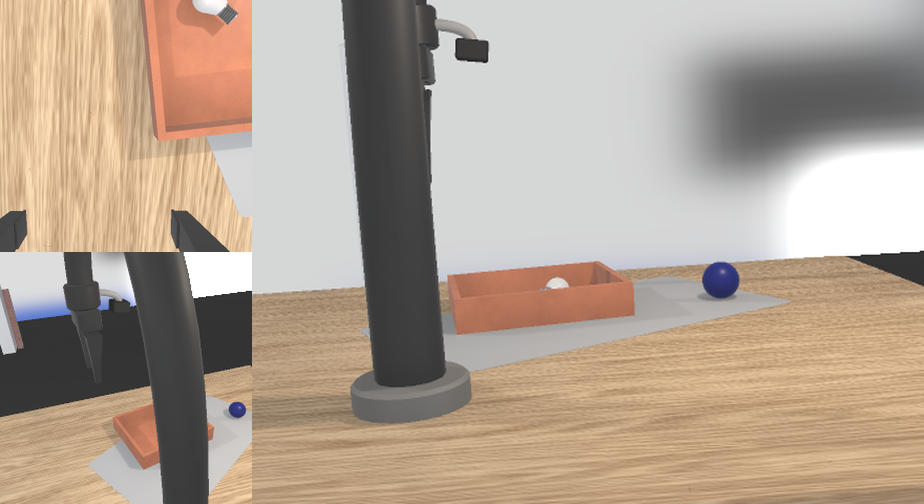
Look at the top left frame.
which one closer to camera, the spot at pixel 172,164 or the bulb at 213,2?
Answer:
bulb at 213,2
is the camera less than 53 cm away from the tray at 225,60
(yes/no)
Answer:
Yes.
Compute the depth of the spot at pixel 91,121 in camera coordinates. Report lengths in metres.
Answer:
0.293
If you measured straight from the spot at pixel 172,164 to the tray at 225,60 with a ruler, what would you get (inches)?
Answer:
4.6
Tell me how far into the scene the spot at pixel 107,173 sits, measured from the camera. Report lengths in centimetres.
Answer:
30.1
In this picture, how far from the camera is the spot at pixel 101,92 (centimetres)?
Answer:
28.9
